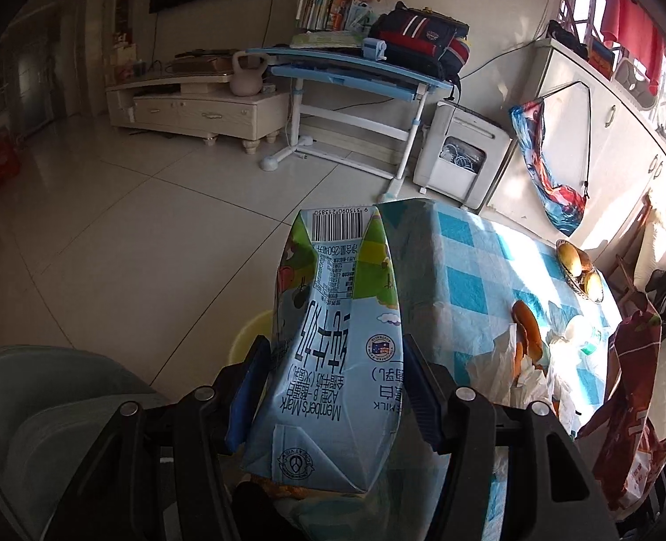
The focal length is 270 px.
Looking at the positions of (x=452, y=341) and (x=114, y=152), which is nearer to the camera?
(x=452, y=341)

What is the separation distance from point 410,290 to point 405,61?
0.81 meters

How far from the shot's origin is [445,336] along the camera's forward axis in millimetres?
242

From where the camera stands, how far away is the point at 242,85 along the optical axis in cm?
102.4

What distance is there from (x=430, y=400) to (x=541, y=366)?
0.25 m

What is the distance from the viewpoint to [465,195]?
3.765 ft

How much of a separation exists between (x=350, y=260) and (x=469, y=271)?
255 millimetres

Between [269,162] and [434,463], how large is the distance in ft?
4.13

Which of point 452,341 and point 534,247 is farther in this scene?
point 534,247

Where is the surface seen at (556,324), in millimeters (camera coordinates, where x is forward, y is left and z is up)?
(279, -313, -76)

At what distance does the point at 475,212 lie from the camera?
1.19 meters

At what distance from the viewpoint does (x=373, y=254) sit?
0.382 ft

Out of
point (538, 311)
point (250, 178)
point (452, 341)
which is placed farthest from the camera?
point (250, 178)

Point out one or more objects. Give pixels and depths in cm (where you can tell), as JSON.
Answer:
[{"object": "blue checked cloth", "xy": [461, 268], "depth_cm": 31.1}, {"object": "grey chair", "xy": [55, 409]}, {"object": "light blue milk carton", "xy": [333, 329], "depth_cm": 9.5}, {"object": "blue desk", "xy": [355, 69], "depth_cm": 79.9}]

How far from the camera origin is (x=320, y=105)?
1290 mm

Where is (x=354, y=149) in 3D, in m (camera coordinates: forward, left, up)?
(1.434, -0.121, 0.684)

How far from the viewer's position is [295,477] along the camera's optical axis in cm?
6.1

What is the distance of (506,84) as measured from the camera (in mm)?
861
